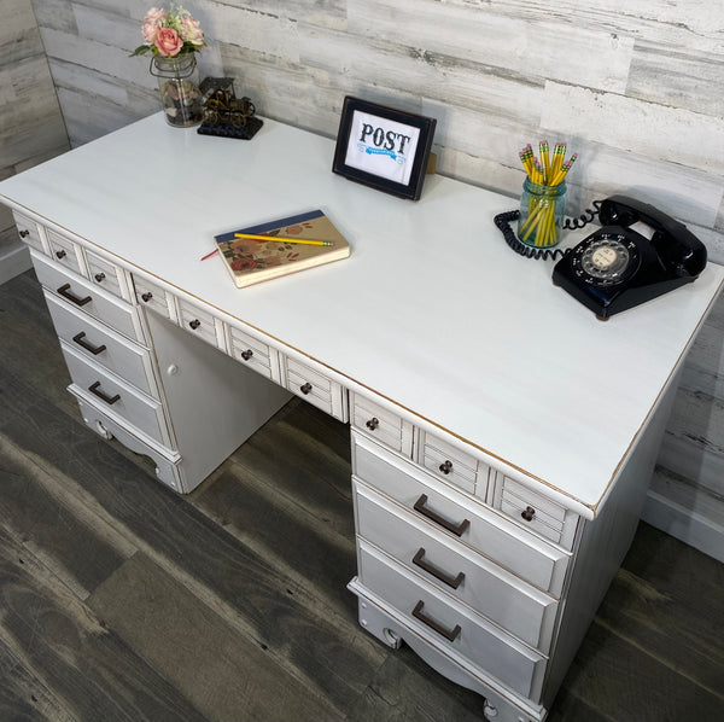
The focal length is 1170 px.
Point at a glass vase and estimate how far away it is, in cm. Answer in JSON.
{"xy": [179, 89], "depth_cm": 251.7}
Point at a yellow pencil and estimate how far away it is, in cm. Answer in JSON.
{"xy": [284, 239], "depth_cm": 213.1}
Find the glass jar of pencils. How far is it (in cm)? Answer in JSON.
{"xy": [541, 214], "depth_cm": 207.2}
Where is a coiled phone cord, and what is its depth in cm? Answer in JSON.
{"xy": [535, 251], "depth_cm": 209.2}
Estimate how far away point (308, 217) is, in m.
2.192
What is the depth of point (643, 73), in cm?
201.5
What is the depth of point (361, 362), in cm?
189.1
